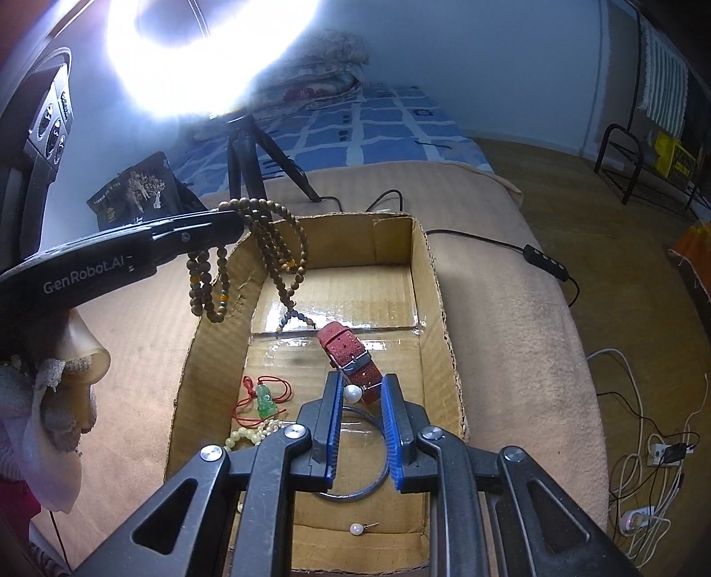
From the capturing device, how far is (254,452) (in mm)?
70

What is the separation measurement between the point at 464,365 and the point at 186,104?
3.957ft

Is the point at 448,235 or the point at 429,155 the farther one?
the point at 429,155

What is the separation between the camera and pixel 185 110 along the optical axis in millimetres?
688

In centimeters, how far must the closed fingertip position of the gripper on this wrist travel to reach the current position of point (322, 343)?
4.9

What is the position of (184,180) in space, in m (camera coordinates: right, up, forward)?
(-0.481, 0.354, 0.583)

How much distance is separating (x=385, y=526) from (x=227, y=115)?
0.387 m

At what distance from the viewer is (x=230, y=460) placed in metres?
0.066

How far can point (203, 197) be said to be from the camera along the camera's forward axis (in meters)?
0.463

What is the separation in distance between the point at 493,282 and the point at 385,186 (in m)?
0.217

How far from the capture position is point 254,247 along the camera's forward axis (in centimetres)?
25.5

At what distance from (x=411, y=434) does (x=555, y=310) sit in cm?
24.5

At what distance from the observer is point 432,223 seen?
31.4 cm

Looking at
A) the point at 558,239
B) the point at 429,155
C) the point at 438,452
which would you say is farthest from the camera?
the point at 558,239

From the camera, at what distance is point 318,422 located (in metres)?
0.082

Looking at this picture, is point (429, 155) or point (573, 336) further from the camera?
point (429, 155)

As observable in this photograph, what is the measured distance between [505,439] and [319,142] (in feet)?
2.184

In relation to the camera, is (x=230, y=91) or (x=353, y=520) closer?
(x=353, y=520)

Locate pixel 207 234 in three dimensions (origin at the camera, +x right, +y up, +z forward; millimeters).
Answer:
(-76, 38, 119)

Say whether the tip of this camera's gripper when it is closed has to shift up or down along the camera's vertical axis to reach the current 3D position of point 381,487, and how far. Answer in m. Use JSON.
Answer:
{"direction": "down", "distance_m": 0.085}

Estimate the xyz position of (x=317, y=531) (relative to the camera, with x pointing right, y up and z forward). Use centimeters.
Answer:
(-2.8, -15.3, 13.9)

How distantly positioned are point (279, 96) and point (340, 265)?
893mm

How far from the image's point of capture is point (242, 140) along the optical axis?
229 mm

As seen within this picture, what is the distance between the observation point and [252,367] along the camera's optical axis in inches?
8.87

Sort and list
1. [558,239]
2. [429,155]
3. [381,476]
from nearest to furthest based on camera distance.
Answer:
[381,476] < [429,155] < [558,239]

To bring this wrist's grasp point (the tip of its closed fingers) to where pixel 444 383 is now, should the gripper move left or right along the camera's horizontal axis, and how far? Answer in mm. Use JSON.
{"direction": "right", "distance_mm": 51}

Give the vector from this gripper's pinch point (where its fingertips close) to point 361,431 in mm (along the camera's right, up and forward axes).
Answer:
(2, -52, 54)
